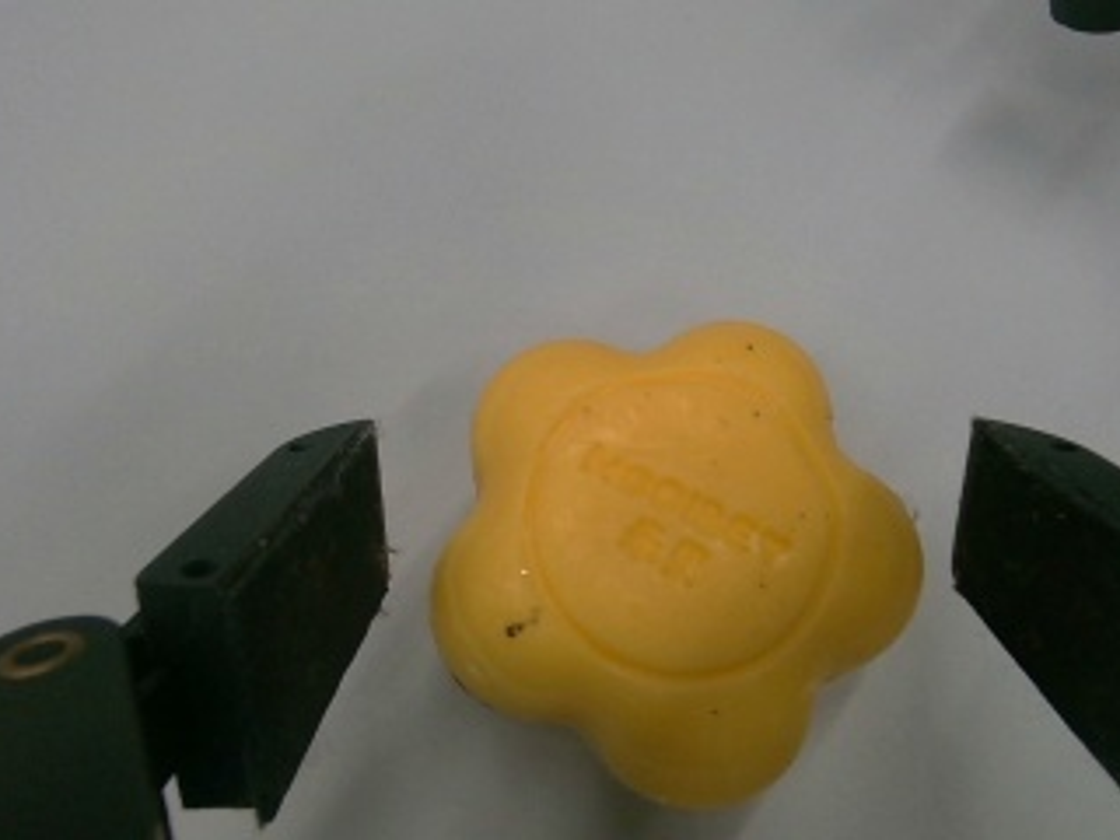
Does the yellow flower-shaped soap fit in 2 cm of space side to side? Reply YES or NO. NO
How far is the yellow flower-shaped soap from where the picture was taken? 9.2 cm
